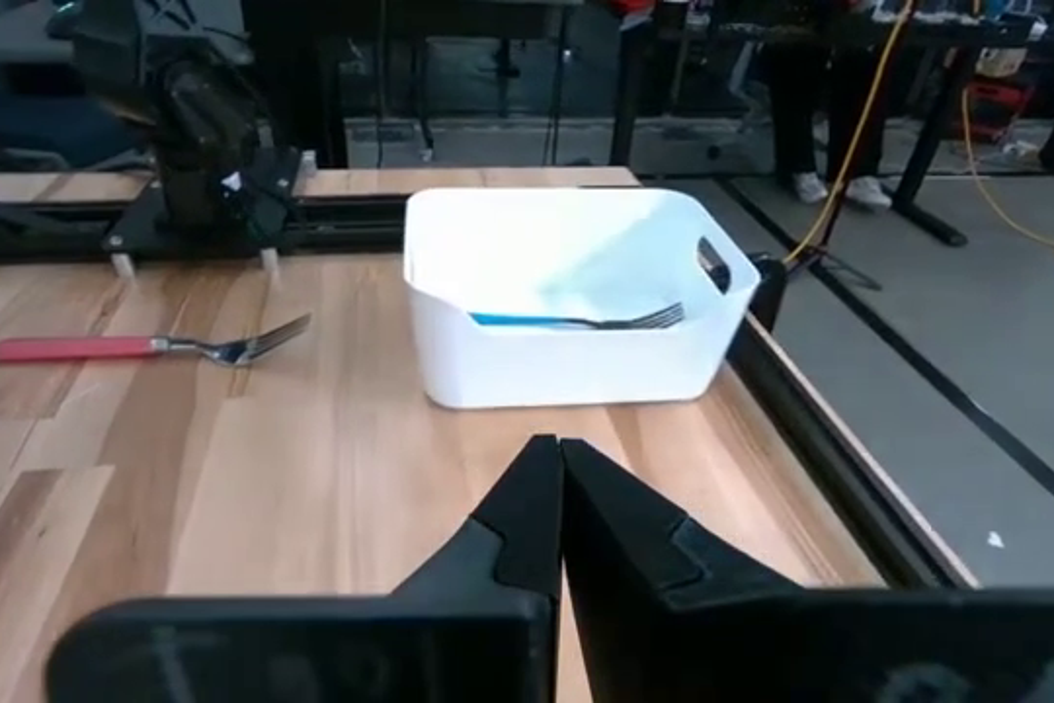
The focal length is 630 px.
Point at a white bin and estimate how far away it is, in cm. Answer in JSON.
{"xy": [574, 252], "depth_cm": 45.6}
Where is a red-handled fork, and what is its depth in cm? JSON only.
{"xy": [235, 352], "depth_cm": 39.7}
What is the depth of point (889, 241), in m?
2.60
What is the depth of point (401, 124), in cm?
347.2
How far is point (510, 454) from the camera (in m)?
0.34
